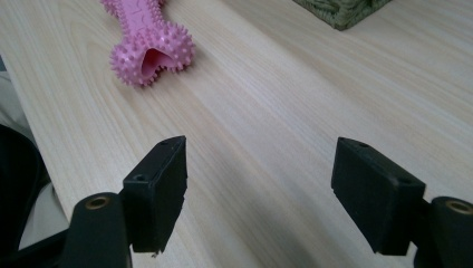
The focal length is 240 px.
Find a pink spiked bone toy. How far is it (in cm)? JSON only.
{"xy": [155, 48], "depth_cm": 16.2}
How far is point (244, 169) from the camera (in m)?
0.14
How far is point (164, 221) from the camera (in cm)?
7.2
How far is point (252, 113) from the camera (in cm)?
15.8
